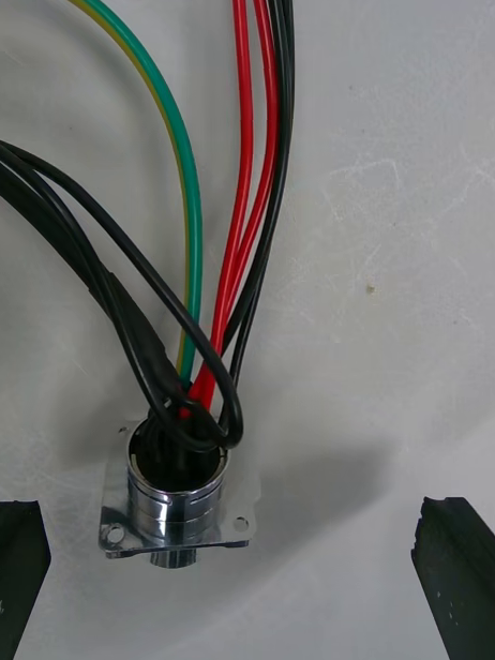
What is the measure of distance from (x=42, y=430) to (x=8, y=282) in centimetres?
4.0

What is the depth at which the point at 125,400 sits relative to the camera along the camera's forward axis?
0.359ft

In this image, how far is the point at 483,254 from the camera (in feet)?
0.343

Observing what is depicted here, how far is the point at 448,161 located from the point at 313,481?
9.0cm

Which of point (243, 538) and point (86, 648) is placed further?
point (86, 648)

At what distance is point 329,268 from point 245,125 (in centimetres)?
3.8

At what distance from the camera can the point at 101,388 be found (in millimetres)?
108

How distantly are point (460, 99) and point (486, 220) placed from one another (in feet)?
0.094

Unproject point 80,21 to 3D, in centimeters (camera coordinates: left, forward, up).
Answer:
(3.5, 8.5, 6.4)

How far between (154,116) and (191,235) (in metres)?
0.031

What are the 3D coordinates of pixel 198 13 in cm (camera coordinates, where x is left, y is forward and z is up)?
(1.0, 8.6, 6.6)

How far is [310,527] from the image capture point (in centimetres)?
12.4

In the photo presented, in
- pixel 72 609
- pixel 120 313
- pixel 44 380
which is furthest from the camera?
pixel 72 609

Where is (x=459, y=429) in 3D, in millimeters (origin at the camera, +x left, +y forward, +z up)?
(-59, 118, -28)

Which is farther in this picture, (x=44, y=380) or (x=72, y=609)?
(x=72, y=609)

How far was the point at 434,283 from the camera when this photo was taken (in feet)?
0.347

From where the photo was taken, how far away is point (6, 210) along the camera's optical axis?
0.308 ft

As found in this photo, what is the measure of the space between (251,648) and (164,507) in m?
0.088

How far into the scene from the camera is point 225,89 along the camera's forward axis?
0.090m

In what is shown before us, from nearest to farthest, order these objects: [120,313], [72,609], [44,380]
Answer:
[120,313]
[44,380]
[72,609]

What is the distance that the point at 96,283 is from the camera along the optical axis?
76 millimetres

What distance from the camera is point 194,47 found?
0.088 meters

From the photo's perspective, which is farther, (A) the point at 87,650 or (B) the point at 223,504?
(A) the point at 87,650
